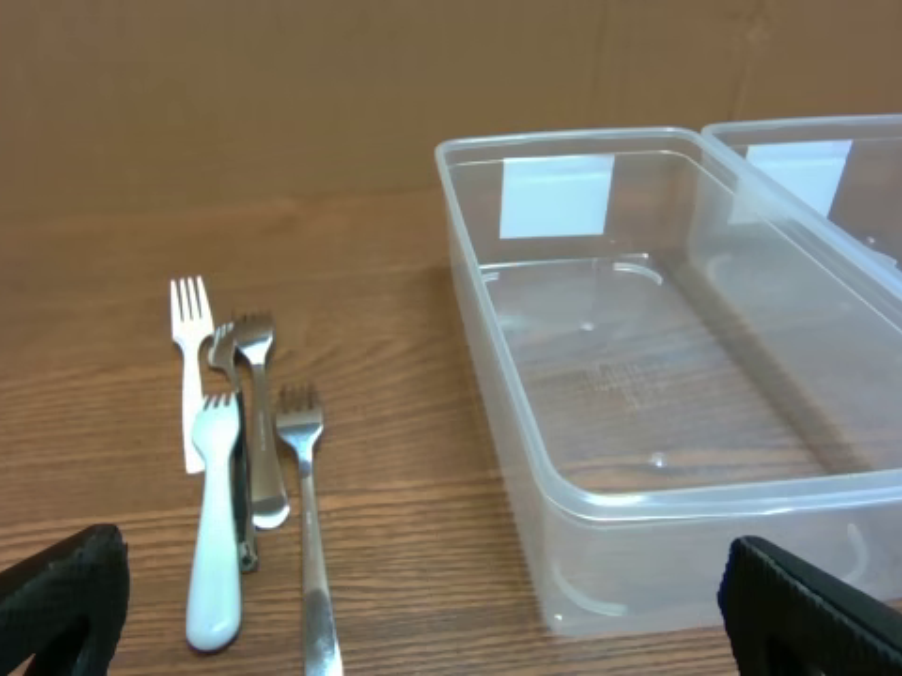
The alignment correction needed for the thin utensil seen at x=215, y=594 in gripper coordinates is 8.9 cm left and 13.6 cm down.
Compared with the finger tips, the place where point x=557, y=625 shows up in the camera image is lower.
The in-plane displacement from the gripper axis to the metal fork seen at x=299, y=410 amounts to 7.2 cm left and 11.5 cm down.
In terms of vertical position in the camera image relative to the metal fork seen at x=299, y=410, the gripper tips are further down.
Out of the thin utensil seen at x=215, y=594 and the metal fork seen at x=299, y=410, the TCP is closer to the thin utensil.
